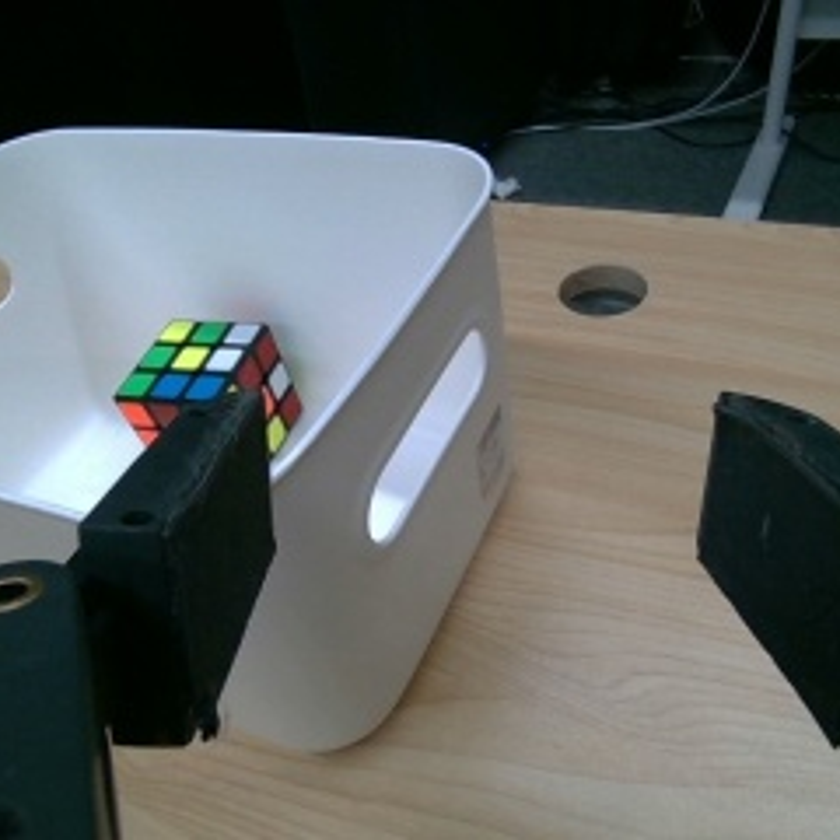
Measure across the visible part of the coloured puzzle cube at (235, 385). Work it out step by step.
True size ≈ 7.8 cm
Endpoints: (129, 377), (296, 391)
Size in pixels = √((296 − 129)² + (391 − 377)²) = 168 px
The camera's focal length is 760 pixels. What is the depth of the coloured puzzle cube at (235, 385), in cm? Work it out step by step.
Distance = focal length × true size ÷ size in pixels = 760 × 7.8 ÷ 168 = 35.3 cm
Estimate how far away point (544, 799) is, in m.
0.249
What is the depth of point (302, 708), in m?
0.237
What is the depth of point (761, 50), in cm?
186.3
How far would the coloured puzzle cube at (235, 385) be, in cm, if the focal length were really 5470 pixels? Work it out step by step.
Distance = focal length × true size ÷ size in pixels = 5470 × 7.8 ÷ 168 = 254.0 cm
